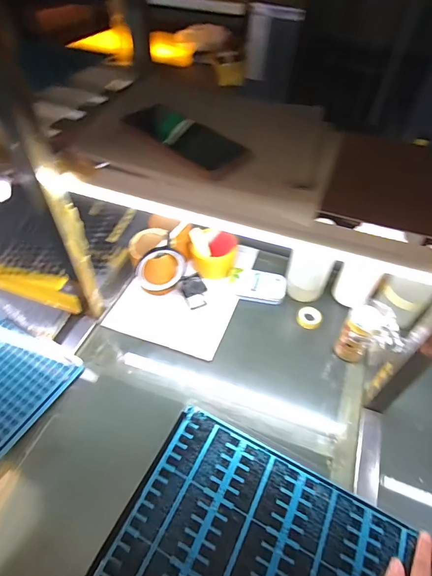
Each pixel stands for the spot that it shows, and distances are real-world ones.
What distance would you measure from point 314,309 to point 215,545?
0.408m

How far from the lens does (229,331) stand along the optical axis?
0.651m

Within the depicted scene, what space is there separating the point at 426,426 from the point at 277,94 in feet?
3.910

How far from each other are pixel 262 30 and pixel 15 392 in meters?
1.344

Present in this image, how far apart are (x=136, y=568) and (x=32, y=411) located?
26.7 centimetres

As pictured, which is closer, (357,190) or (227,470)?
(227,470)

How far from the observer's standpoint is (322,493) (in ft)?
1.550

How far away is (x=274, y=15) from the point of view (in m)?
1.162

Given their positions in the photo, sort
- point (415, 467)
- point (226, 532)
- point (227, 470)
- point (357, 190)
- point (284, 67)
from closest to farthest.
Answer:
point (226, 532) < point (227, 470) < point (357, 190) < point (415, 467) < point (284, 67)

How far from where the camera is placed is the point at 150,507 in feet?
1.491

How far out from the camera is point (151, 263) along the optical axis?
0.616m

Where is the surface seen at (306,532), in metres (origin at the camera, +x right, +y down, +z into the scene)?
(0.115, 0.313, 0.443)

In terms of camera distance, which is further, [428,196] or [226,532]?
[428,196]

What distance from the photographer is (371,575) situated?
419mm

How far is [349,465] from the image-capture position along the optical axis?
19.74 inches

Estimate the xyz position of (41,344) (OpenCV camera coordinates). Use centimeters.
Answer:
(-30.7, 9.9, 61.0)

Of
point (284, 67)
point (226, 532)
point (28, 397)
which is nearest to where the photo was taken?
point (226, 532)

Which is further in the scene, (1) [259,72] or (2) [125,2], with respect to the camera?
(1) [259,72]

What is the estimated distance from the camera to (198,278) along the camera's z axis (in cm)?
65.8

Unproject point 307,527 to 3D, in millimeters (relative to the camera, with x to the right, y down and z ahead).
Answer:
(118, 309, 447)

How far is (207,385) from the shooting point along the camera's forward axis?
1.903 feet

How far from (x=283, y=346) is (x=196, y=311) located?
17.7cm

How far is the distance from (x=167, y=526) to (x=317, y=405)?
28.2cm
